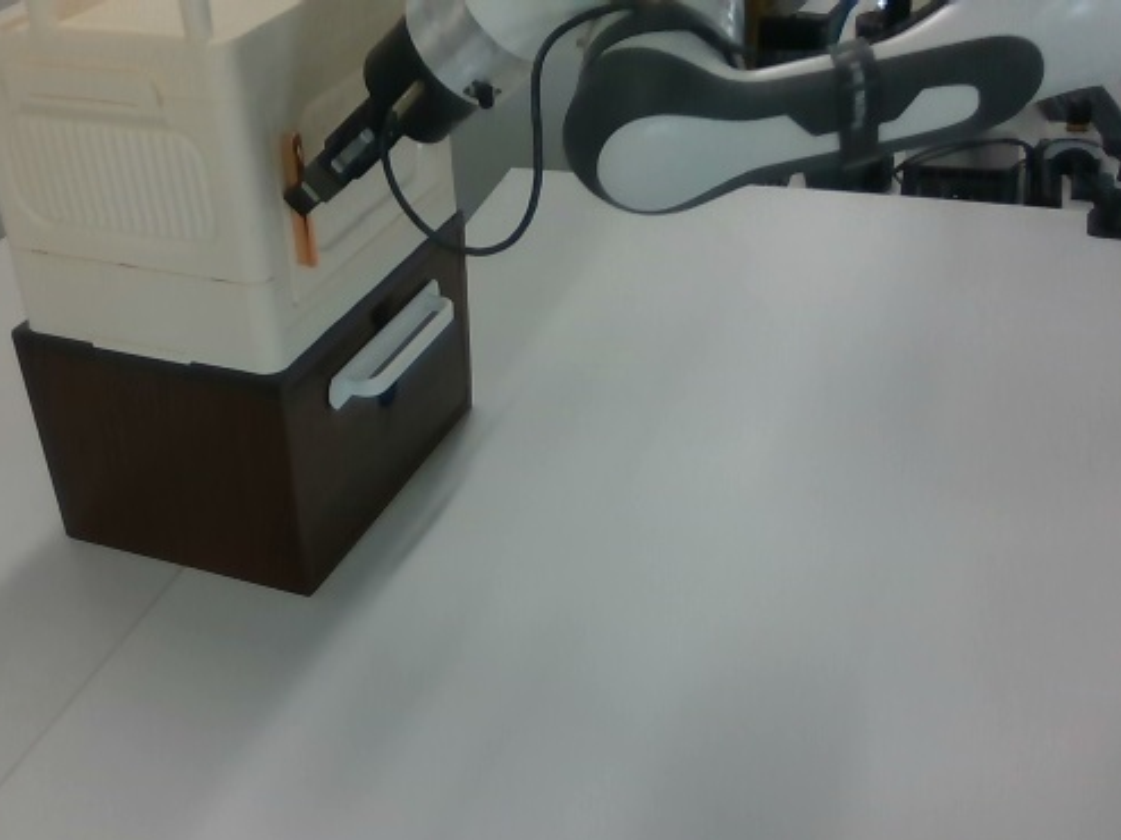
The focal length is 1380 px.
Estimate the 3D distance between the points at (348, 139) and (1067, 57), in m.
0.440
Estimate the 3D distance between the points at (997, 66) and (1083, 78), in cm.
7.0
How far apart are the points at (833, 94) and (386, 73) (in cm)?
29.0
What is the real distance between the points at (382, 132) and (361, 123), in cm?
1.5
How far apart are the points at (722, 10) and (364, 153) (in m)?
0.250
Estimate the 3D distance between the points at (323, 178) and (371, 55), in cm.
8.6
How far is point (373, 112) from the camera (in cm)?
91.2
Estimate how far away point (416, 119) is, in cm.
90.5
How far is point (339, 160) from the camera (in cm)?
92.1
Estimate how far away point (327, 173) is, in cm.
93.1
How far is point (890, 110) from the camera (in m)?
0.762
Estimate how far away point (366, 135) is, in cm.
92.5
